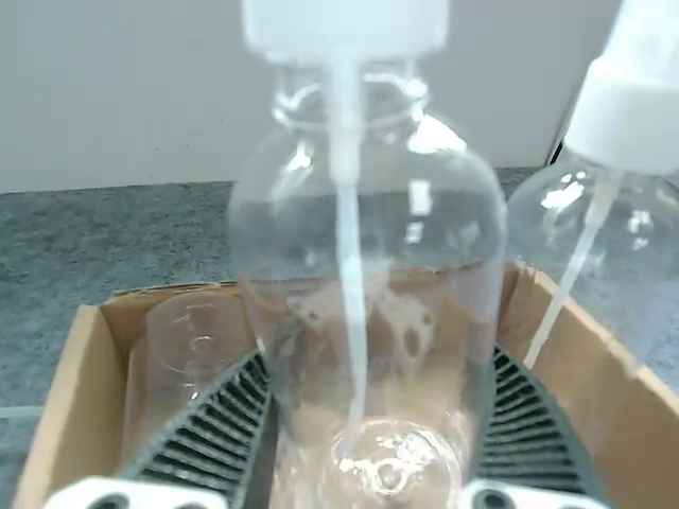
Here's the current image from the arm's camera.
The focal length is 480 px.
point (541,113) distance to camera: 53.8 cm
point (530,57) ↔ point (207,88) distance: 33.2 cm
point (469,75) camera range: 49.9 cm
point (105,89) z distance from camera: 46.6 cm
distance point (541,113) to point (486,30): 12.2 cm
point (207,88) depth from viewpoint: 48.2 cm
